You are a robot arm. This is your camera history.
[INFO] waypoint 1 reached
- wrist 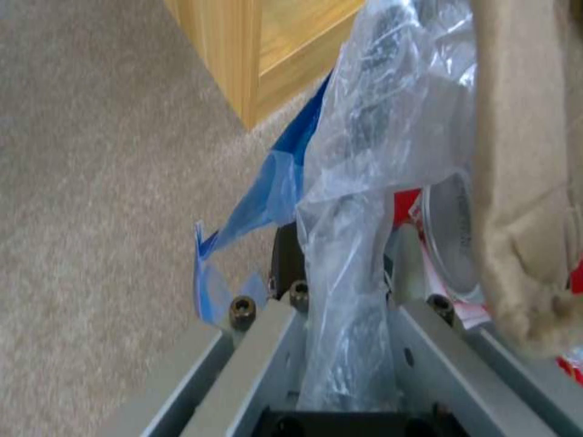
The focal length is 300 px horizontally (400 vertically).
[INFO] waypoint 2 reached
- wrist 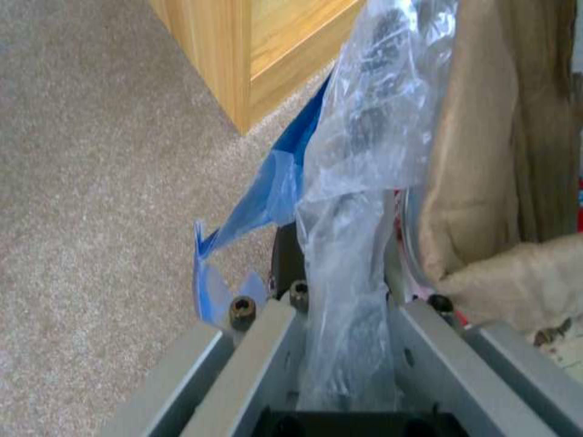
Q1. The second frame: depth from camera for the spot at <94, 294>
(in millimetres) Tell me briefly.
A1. The spot at <94, 294> sits about 396 mm away.

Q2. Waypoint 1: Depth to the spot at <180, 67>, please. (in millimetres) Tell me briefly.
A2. Close to 521 mm.

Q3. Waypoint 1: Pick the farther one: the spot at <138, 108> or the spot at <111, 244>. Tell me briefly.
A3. The more distant is the spot at <138, 108>.

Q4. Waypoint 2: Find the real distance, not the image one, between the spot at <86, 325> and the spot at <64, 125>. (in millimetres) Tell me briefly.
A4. Roughly 245 mm in a straight line.

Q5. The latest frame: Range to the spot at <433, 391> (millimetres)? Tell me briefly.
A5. Around 78 mm.

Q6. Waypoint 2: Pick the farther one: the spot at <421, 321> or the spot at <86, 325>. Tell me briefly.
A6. The spot at <86, 325> is deeper.

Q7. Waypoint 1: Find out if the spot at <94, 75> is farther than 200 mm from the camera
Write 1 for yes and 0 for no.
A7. 1

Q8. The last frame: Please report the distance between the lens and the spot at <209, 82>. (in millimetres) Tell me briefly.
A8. Depth: 503 mm.

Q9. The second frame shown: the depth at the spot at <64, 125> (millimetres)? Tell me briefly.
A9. Looks like 459 mm.

